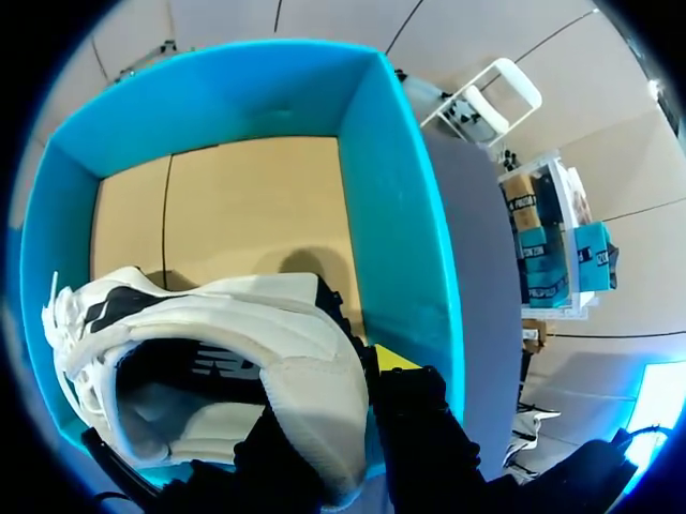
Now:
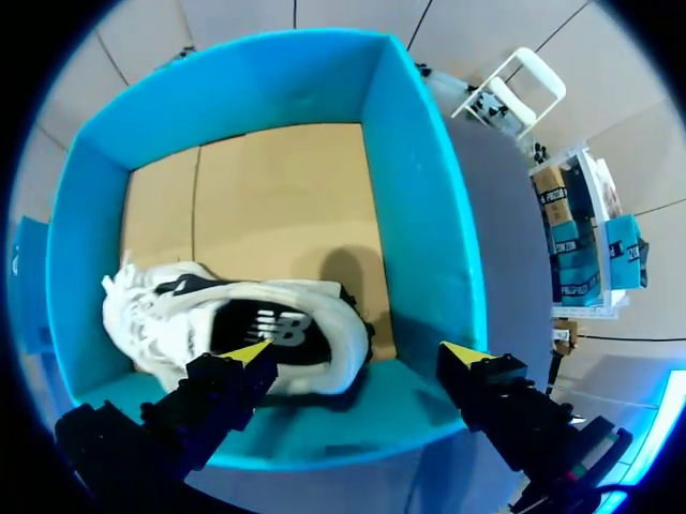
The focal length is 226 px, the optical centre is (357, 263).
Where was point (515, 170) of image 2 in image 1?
[487, 184]
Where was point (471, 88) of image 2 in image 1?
[445, 95]
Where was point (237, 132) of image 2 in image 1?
[210, 142]
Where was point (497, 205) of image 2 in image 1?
[469, 219]
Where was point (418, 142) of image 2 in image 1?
[400, 170]
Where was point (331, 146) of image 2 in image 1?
[306, 160]
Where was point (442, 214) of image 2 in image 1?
[422, 247]
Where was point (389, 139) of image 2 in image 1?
[368, 160]
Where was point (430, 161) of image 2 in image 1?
[412, 191]
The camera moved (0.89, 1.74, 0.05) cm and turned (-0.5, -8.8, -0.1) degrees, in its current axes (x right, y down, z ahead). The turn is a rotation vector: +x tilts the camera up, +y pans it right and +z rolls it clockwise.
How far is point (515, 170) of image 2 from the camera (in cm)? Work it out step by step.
Same point in image 1: (487, 184)
Lens distortion: too large to triangulate
Estimated depth ~ 30.0 cm
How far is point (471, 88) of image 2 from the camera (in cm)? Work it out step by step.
Same point in image 1: (445, 95)
Lens distortion: too large to triangulate
Estimated depth ~ 134.8 cm
